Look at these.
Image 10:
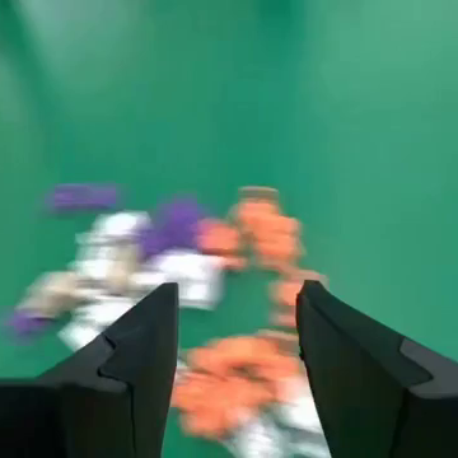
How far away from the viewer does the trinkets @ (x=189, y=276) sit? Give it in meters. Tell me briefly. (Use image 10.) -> Estimated at 0.245 m.
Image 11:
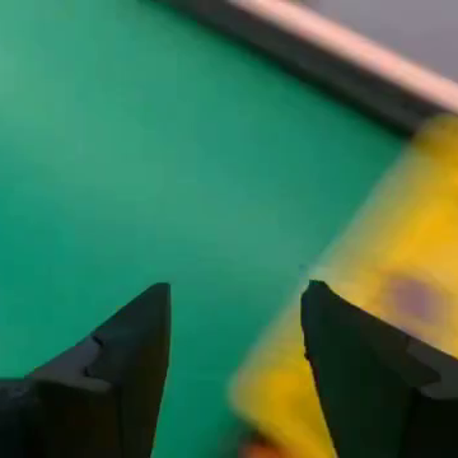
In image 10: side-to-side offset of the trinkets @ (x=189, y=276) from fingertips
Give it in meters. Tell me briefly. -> That's 0.015 m left.
